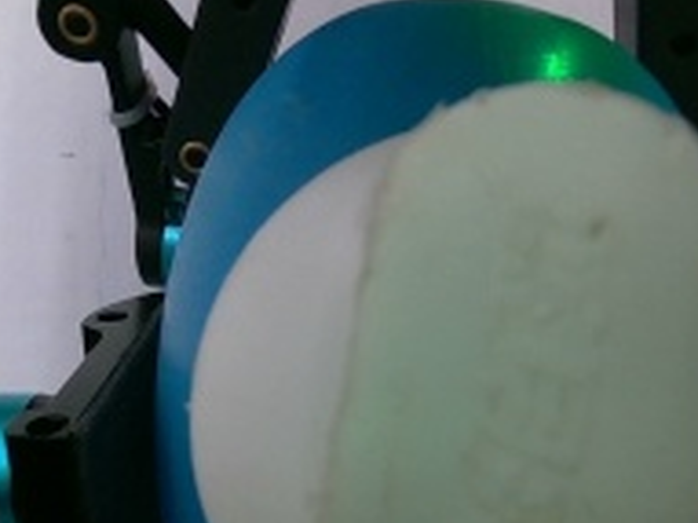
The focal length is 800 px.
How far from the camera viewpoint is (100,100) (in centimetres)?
28.3

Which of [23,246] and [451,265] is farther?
[23,246]

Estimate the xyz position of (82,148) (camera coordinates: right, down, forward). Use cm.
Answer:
(-9.4, -3.9, 28.2)

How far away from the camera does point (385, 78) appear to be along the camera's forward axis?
72 millimetres

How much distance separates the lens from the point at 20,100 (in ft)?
0.931

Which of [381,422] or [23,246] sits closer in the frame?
[381,422]

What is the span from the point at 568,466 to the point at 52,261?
0.835 feet

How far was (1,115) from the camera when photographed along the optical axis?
28.4cm

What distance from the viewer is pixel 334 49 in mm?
75

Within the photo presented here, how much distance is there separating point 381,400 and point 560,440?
0.013 meters

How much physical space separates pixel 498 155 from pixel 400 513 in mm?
27

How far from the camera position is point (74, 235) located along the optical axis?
281 mm

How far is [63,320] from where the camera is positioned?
280 millimetres

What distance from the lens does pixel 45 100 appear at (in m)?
0.284

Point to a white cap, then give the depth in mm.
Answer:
(484,404), 57 mm

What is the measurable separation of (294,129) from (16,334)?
0.238 meters

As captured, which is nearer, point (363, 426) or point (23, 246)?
point (363, 426)

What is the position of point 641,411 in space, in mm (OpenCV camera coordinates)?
(21, 11, 58)
